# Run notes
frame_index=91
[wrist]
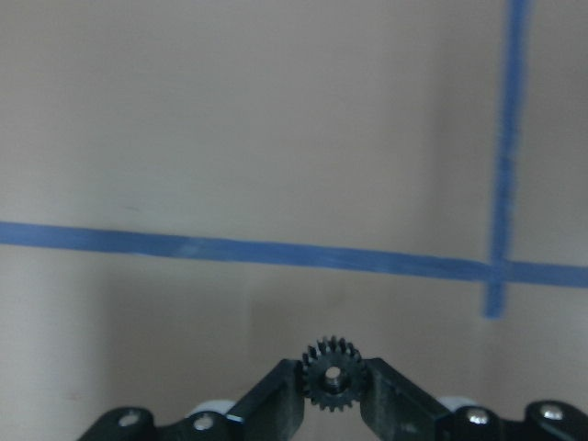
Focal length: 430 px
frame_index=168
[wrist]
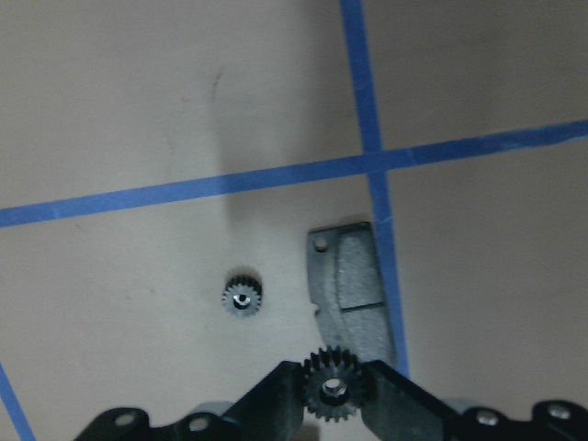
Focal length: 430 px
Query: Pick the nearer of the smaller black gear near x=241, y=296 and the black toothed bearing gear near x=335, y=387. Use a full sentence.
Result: Of the smaller black gear near x=241, y=296 and the black toothed bearing gear near x=335, y=387, the one in front from the camera's view is the black toothed bearing gear.
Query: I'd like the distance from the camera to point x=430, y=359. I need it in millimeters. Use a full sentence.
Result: Looking through the camera, point x=430, y=359 is about 253 mm away.
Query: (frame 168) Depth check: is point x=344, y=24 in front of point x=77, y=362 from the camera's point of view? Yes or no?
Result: Yes
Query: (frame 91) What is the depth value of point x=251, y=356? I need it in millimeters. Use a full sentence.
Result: The camera is separated from point x=251, y=356 by 197 mm.
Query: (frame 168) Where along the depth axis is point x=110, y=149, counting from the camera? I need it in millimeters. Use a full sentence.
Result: The distance between the lens and point x=110, y=149 is 215 mm.
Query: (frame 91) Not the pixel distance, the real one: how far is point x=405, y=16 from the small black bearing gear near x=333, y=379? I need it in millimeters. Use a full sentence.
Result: The real-world distance between point x=405, y=16 and the small black bearing gear near x=333, y=379 is approximately 153 mm.
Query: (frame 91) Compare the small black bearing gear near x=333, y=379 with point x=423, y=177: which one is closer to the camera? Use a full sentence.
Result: Between the small black bearing gear near x=333, y=379 and point x=423, y=177, the lens is nearest to the small black bearing gear near x=333, y=379.
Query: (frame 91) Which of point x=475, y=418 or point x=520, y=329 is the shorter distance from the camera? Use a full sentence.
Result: Comparing how far point x=475, y=418 and point x=520, y=329 are from the camera, the nearer is point x=475, y=418.
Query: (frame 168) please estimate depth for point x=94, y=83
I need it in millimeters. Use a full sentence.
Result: Point x=94, y=83 is at a depth of 205 mm.
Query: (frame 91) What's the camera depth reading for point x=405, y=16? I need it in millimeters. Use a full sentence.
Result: The distance between the lens and point x=405, y=16 is 186 mm.
